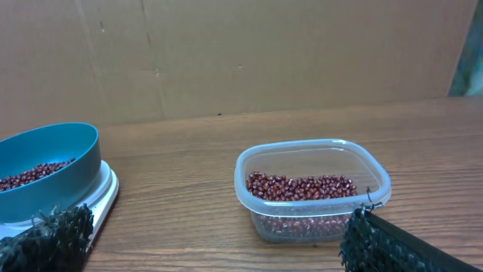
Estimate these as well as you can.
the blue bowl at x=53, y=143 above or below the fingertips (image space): Above.
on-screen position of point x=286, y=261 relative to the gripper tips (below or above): Below.
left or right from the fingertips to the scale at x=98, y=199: Left.
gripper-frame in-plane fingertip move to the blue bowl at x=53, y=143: 265 millimetres left, 126 millimetres down.
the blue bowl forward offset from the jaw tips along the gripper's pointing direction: 288 millimetres.
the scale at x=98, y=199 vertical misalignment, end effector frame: 171 millimetres down.
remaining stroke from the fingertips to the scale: 211 millimetres.
